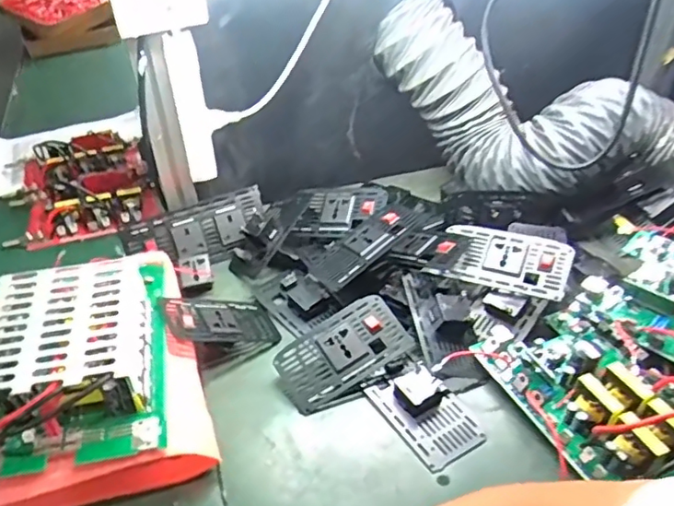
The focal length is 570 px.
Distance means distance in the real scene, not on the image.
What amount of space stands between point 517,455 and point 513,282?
17.8cm

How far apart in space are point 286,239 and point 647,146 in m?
0.450

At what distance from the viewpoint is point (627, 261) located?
0.694 meters

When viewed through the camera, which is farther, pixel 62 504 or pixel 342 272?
pixel 342 272

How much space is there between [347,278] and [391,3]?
349 millimetres

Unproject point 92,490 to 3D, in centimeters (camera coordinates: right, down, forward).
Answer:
(-22.4, 21.7, 49.2)

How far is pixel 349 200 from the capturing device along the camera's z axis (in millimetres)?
735

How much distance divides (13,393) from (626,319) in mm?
592

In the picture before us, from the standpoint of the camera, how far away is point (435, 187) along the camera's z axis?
0.823m

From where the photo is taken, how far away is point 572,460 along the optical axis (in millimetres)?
513

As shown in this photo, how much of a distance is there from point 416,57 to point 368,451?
480 millimetres

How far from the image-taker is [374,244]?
25.06 inches

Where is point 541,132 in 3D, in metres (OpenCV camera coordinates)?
(0.238, -0.141, 0.715)

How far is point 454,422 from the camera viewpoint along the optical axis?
0.554 m

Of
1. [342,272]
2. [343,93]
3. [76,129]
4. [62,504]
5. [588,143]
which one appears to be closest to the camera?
[62,504]

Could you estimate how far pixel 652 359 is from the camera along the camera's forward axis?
576 millimetres

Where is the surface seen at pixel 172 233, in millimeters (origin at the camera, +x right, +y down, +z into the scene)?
(-213, -25, 722)

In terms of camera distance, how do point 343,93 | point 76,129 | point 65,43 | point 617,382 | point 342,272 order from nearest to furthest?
point 617,382, point 342,272, point 343,93, point 76,129, point 65,43

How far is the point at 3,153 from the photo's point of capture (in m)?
0.958

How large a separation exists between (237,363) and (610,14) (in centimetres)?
54.7

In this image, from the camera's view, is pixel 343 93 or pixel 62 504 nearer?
pixel 62 504

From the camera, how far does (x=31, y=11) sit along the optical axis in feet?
4.342

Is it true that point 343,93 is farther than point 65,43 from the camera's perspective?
No
